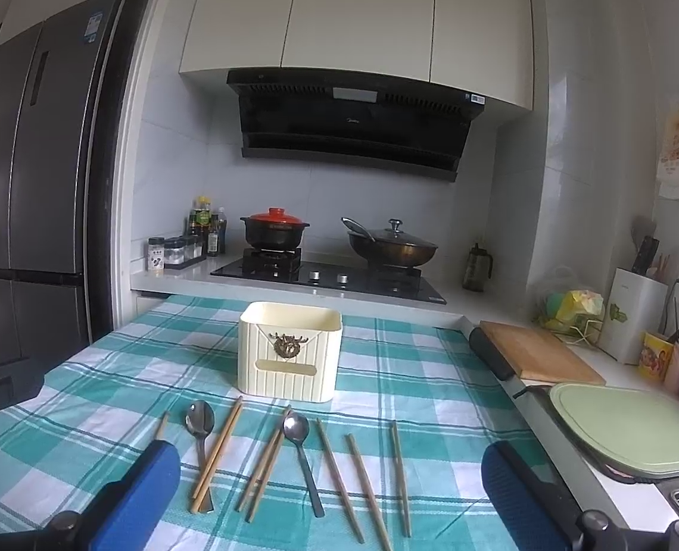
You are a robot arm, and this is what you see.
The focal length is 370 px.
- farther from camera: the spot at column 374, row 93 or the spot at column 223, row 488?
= spot at column 374, row 93
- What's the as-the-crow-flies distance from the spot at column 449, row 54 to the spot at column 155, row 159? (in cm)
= 106.5
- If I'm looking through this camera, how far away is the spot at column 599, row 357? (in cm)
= 78.9
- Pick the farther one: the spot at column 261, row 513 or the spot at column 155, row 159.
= spot at column 155, row 159
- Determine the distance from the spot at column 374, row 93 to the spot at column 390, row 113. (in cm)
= 14.8
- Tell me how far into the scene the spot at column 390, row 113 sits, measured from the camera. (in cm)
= 130.3
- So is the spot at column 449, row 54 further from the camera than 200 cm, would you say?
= no
